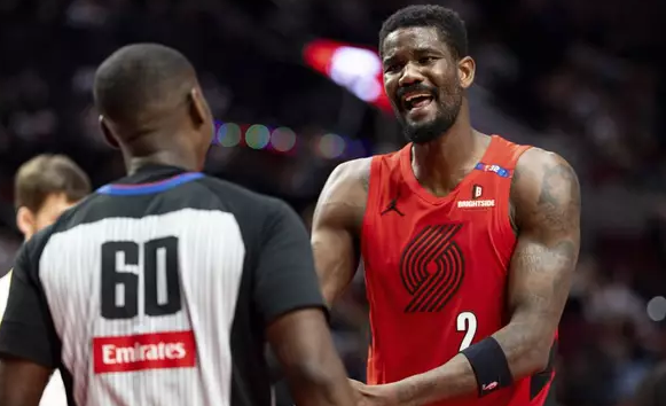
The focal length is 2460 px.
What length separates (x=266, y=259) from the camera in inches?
247

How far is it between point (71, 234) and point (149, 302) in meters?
0.35

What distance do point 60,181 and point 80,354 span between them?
573cm

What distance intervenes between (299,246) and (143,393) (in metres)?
0.55

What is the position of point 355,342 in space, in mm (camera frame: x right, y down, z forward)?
(205, 1244, 21966)

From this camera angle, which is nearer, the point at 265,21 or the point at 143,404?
the point at 143,404

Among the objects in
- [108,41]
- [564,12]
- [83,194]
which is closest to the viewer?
[83,194]

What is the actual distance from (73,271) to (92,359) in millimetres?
235

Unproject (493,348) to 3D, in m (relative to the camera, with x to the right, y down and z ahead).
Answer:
(0.54, 0.49, 8.35)

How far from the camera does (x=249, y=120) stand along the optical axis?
26.4 meters

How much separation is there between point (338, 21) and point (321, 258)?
1931 centimetres

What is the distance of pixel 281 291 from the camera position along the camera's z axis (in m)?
6.19

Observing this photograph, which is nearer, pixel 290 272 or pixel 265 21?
pixel 290 272

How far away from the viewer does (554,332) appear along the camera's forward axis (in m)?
8.75

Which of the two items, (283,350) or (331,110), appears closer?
(283,350)

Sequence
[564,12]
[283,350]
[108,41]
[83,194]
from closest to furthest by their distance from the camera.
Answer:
[283,350] → [83,194] → [108,41] → [564,12]

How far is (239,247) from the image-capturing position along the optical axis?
20.6 ft

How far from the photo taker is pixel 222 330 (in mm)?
6209

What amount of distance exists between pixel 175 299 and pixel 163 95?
0.60m

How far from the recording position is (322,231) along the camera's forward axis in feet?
31.2

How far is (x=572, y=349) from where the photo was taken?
78.6 feet

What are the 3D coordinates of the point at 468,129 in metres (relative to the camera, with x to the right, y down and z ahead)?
(0.52, -0.29, 9.50)

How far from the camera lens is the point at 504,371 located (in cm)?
836
